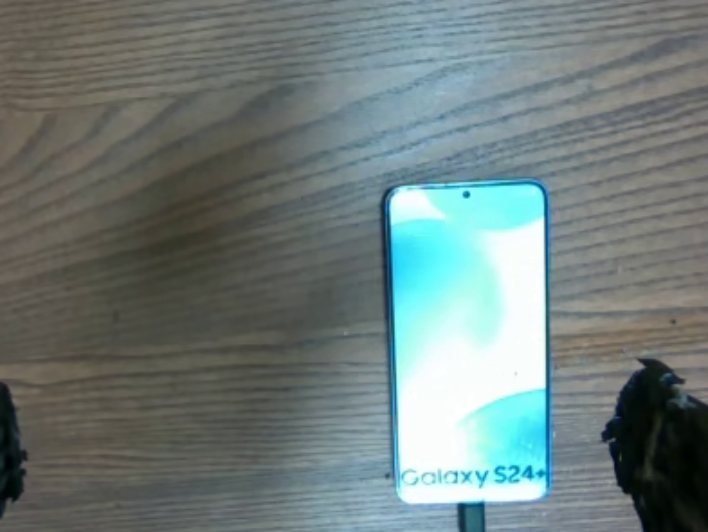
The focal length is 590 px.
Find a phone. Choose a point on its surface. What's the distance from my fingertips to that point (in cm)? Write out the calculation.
Where the fingertips would meet: pixel (296, 416), depth ≈ 9.5 cm
Phone: pixel (467, 228), depth ≈ 27.2 cm
Ahead = object depth − fingertip depth = 27.2 − 9.5 = 17.7 cm
Right of the fingertips ≈ 7.7 cm
Down from the fingertips ≈ -2.5 cm
Straight-line distance = √(ahead² + right² + down²) = √(17.7² + 7.7² + (-2.5)²) = 19.5 cm
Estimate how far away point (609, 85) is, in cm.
27.1
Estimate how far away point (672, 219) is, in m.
0.277
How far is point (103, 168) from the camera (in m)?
0.283
